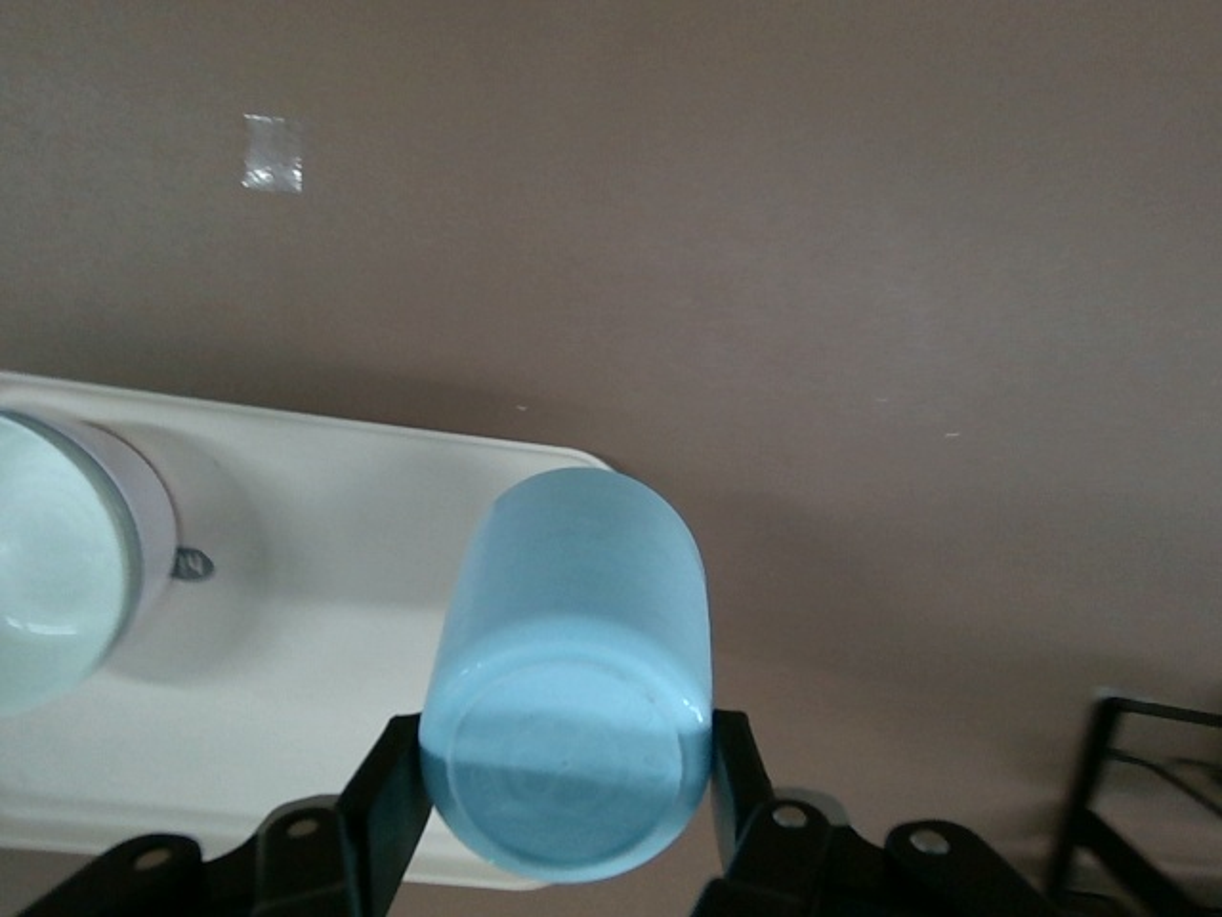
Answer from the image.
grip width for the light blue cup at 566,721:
55 mm
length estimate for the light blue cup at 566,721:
105 mm
